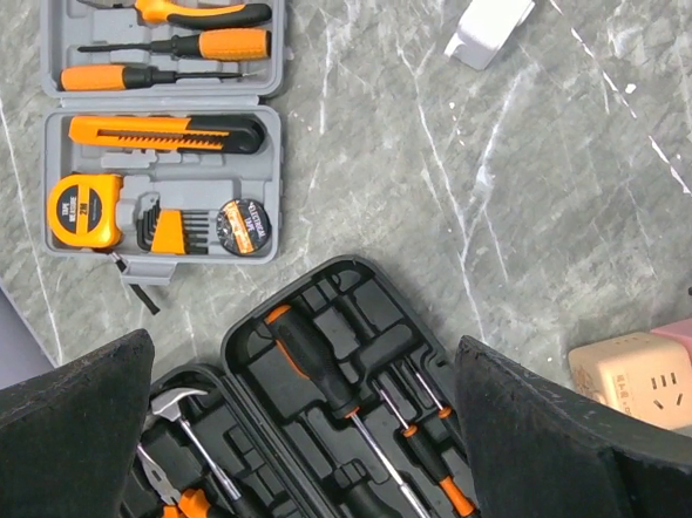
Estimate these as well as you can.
Prompt: Name the horizontal direction in the image that the beige cube socket @ [633, 374] should be moved to align with the gripper.
Response: Left

Prompt: Would advancing the gripper 6 cm along its pointing direction carry the fingertips beyond the point level with the beige cube socket @ [633, 374]? (yes/no)
Response: No

